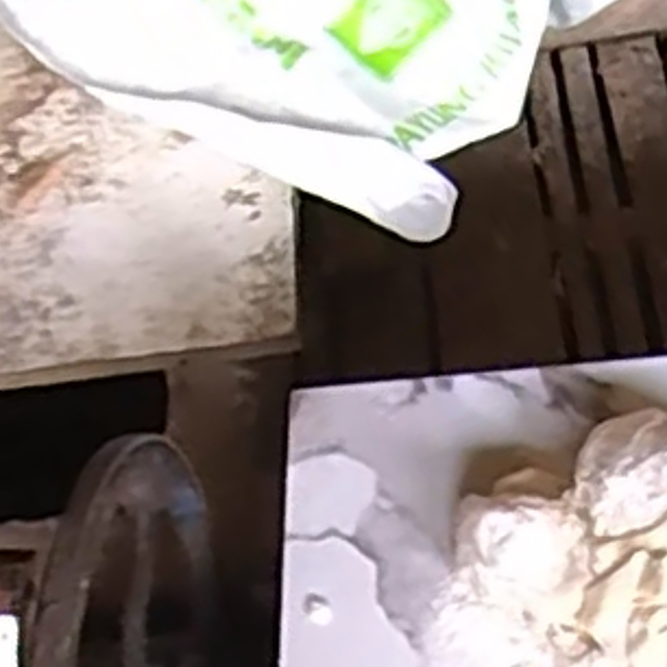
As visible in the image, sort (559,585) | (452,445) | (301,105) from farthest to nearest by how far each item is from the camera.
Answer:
(301,105), (452,445), (559,585)

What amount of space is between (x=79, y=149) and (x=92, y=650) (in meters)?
0.436

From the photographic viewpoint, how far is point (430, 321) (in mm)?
1153

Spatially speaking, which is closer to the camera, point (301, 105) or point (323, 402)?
point (323, 402)

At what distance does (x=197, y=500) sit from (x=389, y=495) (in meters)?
0.107

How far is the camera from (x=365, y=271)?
3.839 feet

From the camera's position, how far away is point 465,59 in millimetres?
996

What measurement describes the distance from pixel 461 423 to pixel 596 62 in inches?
27.21

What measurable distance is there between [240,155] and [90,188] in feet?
0.414

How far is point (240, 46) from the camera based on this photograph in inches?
40.93

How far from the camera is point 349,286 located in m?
1.168

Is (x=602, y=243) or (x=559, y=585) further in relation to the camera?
(x=602, y=243)

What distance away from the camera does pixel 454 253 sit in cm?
118.2

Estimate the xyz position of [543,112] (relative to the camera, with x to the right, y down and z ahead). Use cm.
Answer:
(20.5, -21.6, 123.2)

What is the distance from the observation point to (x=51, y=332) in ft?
3.279

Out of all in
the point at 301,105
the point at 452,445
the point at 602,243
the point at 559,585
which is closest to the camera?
the point at 559,585

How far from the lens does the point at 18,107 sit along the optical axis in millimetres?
1128

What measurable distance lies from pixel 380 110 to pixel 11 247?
12.31 inches

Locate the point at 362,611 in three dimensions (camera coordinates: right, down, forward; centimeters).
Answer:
(1.5, 13.6, 64.0)

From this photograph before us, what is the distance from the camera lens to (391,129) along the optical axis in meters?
0.965

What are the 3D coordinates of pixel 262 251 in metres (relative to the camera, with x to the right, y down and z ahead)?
(-0.054, -0.064, 1.002)

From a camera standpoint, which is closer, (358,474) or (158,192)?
(358,474)

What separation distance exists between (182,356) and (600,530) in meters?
0.465
